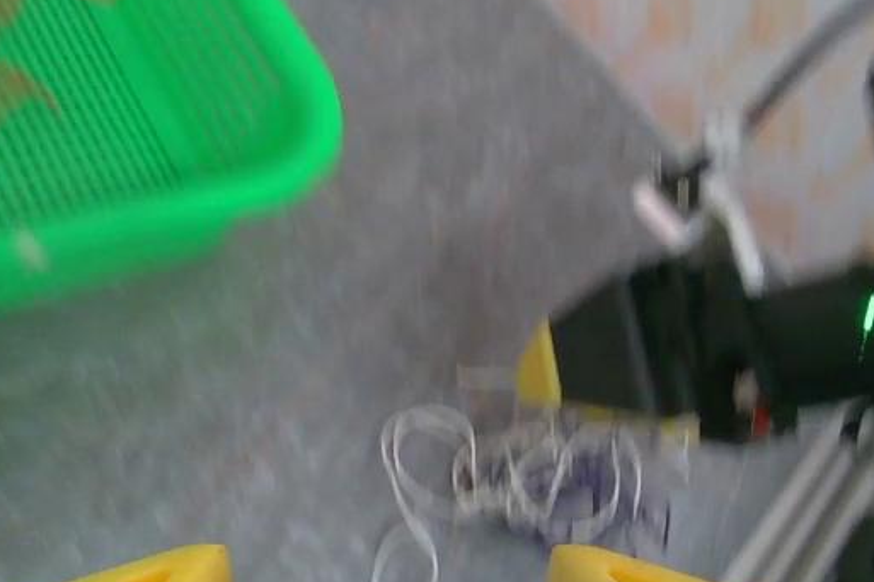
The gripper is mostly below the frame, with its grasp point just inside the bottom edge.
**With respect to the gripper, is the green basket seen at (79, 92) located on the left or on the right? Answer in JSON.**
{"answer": "left"}

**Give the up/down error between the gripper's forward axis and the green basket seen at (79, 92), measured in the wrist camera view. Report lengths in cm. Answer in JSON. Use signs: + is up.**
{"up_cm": 2.9}

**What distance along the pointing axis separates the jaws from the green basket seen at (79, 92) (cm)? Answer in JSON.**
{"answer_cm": 31.3}

